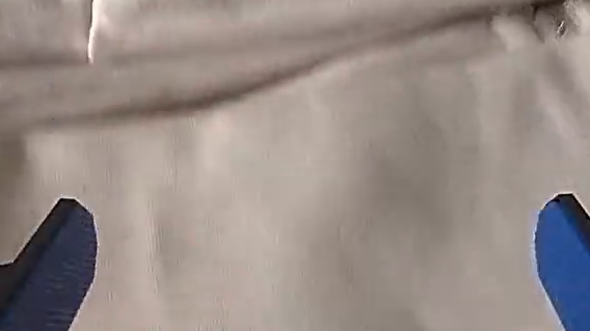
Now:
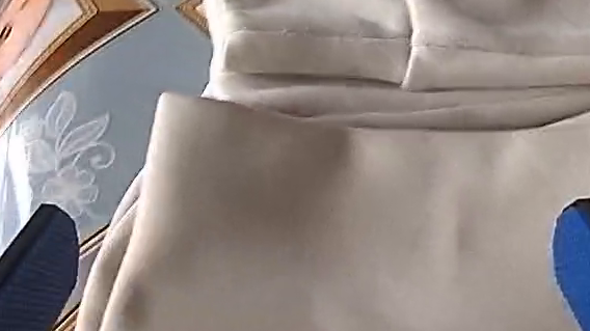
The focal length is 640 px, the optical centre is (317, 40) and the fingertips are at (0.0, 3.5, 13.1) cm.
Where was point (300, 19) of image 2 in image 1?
out of view
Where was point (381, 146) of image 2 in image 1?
[61, 149]
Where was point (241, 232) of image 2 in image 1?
out of view
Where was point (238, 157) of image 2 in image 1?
out of view
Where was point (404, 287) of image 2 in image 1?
[98, 317]
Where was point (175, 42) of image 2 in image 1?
out of view
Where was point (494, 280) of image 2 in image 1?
[201, 297]
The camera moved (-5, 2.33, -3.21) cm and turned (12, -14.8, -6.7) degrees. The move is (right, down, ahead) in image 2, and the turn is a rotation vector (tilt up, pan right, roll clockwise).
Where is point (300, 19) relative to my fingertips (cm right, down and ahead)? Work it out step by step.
Match in image 1: out of view, so can't triangulate
Depth by eye ≈ 22.1 cm
Right of the camera = (x − centre x) × depth ÷ focal length = (300 − 317) × 22.1 ÷ 640 = -0.6 cm
Down from the camera = (y − centre y) × depth ÷ focal length = (19 − 40) × 22.1 ÷ 640 = -0.7 cm
From the fingertips = (right, down, depth) − fingertips = (-0.6, -0.7, 22.1) − (0.0, 3.5, 13.1) = (-0.6, -4.2, 9.0) cm
Between the fingers? no
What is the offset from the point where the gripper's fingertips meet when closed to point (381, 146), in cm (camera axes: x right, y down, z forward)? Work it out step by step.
Match in image 1: (61, 149)
Lens distortion: too large to triangulate
Depth by eye ≈ 19.2 cm
Right of the camera = (x − centre x) × depth ÷ focal length = (381 − 317) × 19.2 ÷ 640 = 1.9 cm
Down from the camera = (y − centre y) × depth ÷ focal length = (146 − 40) × 19.2 ÷ 640 = 3.2 cm
From the fingertips = (right, down, depth) − fingertips = (1.9, 3.2, 19.2) − (0.0, 3.5, 13.1) = (1.9, -0.3, 6.1) cm
Between the fingers? no
